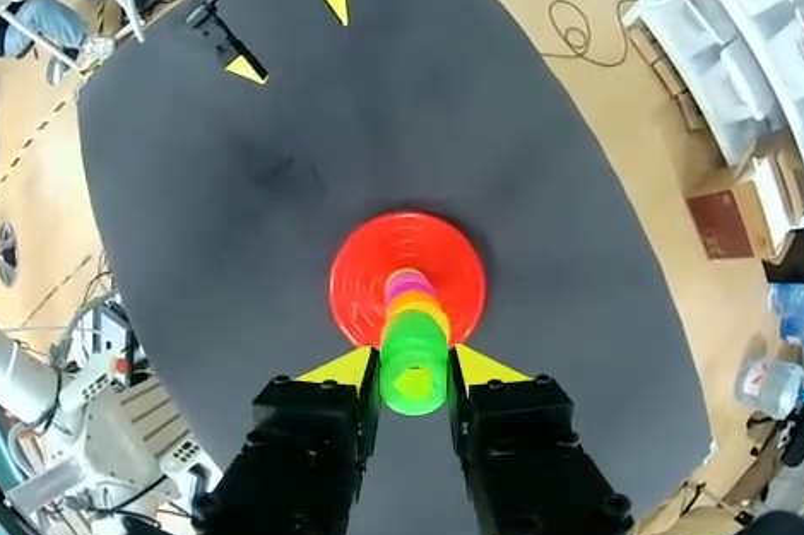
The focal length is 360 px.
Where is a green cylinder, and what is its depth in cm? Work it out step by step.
Location: (414, 354)
Opposite edges: (380, 363), (449, 363)
Apparent size = 449 - 380 = 69 px
True size ≈ 2.2 cm
Distance = focal length * true size / apparent size = 360 * 2.2 / 69 = 11.5 cm
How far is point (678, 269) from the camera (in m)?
1.209
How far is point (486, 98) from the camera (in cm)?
42.5
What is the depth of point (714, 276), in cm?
122.0
